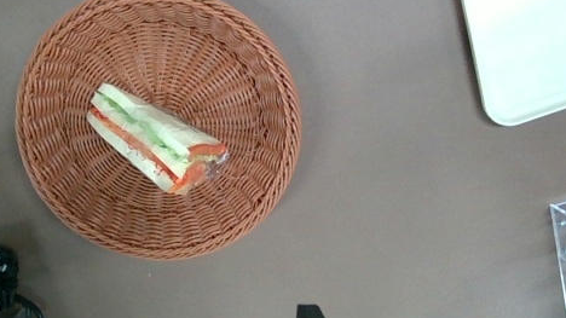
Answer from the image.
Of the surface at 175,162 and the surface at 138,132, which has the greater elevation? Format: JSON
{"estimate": "surface at 175,162"}

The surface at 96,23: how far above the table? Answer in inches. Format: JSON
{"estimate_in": 1.4}

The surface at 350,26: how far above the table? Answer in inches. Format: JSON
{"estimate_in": 0.0}

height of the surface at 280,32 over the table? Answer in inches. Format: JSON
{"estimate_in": 0.0}

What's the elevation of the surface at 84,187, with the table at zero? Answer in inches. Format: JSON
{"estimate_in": 0.8}

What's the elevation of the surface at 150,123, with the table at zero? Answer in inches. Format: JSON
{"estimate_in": 3.2}

